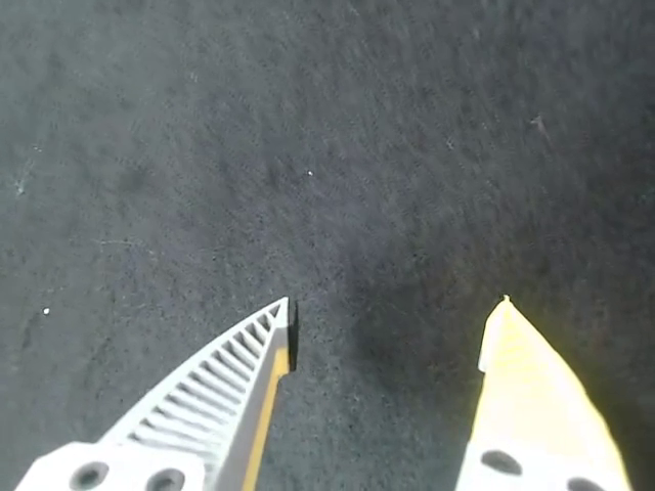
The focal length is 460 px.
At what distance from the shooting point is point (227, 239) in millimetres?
154

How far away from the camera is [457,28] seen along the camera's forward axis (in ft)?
0.449

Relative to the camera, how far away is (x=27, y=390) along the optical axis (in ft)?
0.574

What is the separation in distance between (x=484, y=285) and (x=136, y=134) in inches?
5.08

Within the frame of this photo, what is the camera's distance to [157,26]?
171 mm

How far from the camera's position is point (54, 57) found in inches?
7.29

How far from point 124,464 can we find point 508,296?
0.100 m

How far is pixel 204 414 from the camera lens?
3.37 inches

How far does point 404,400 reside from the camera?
0.132 m

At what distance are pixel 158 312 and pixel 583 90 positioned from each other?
14.6cm

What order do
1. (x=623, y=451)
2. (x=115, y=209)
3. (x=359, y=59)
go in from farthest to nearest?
(x=115, y=209) > (x=359, y=59) > (x=623, y=451)

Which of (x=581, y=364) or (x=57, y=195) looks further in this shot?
(x=57, y=195)

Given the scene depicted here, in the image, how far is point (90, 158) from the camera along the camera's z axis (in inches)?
6.89

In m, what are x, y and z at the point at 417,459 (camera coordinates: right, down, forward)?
(0.028, 0.061, 0.130)

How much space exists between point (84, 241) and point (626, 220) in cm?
17.3

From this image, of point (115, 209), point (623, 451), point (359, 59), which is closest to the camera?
point (623, 451)

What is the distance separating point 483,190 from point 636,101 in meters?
0.044

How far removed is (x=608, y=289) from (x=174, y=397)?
10.7 cm

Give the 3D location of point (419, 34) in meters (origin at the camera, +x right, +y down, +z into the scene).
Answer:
(0.031, -0.061, 0.140)

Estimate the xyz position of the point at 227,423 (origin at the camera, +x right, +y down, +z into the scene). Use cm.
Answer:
(-1.6, 3.3, 8.4)

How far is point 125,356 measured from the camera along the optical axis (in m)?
0.163

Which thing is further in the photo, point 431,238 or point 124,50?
point 124,50

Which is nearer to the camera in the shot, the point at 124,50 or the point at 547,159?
the point at 547,159
